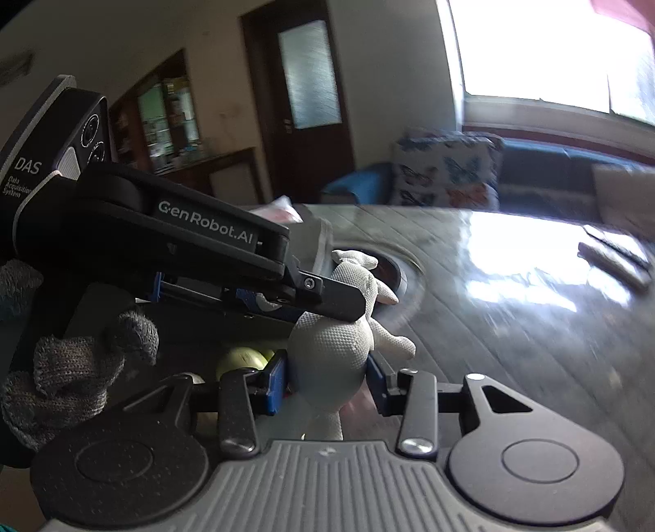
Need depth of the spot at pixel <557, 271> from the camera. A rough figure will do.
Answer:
Somewhere near 36 cm.
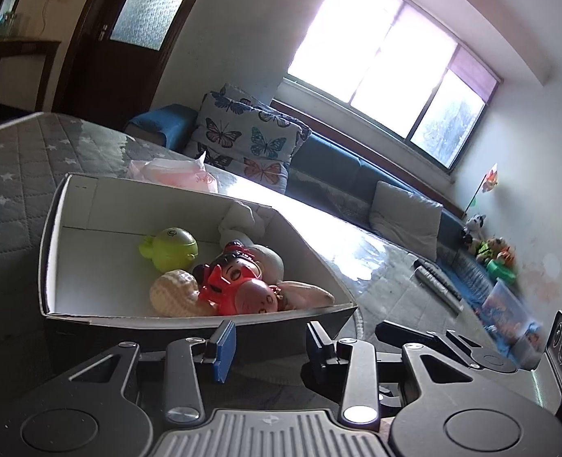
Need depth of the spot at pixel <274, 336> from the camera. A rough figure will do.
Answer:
Somewhere near 24 cm.
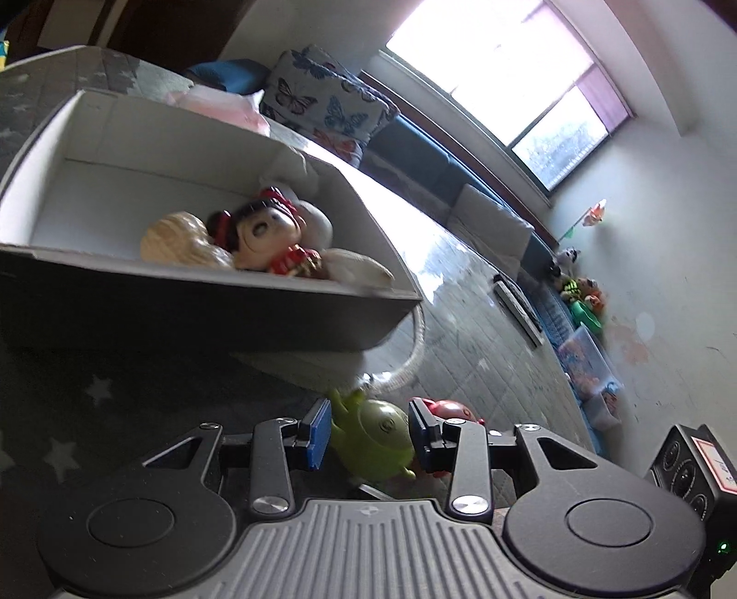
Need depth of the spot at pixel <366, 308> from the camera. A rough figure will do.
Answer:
Somewhere near 24 cm.
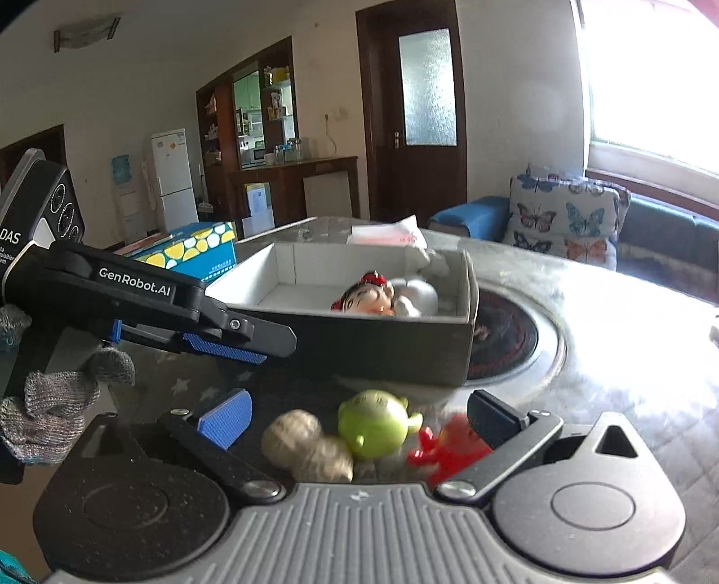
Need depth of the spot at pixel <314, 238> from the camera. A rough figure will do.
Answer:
Somewhere near 77 cm.
